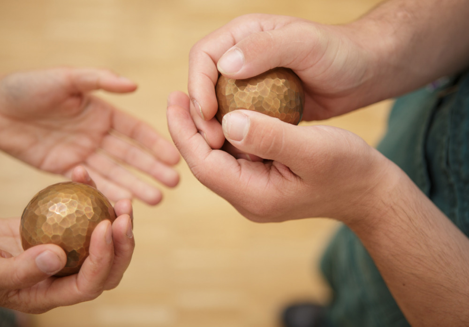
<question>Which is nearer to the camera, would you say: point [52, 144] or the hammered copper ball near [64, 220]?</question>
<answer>the hammered copper ball near [64, 220]</answer>
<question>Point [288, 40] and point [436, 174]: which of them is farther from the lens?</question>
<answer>point [436, 174]</answer>
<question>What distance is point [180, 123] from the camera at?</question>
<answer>37 centimeters</answer>
